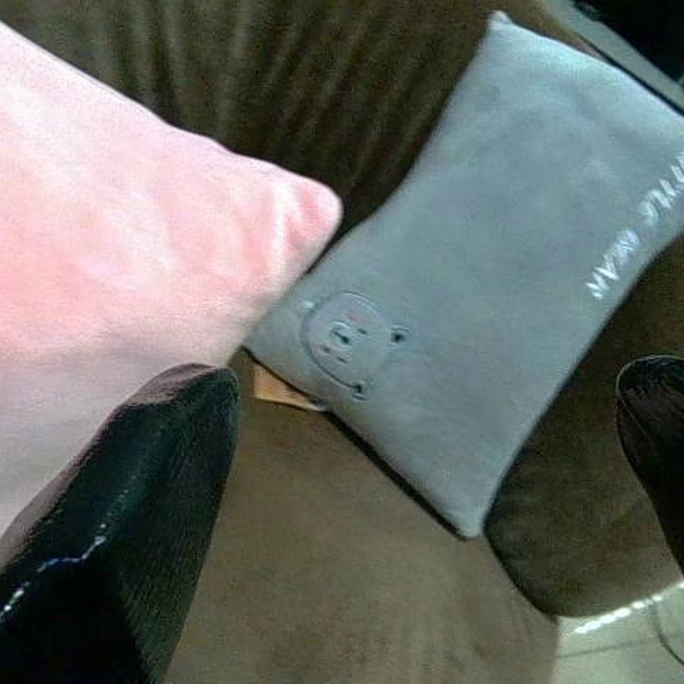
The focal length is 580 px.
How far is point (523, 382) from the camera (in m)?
0.482
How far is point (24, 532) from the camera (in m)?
0.059
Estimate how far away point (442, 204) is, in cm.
49.5
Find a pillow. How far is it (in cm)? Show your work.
Location: (438, 328)
Edges: (361, 436), (633, 82)
Size in the image = sqrt((633 - 361)^2 + (436 - 82)^2) = 446 px
Actual size: about 39.1 cm
Depth = focal length * actual size / size in the image = 580 * 39.1 / 446 = 50.8 cm
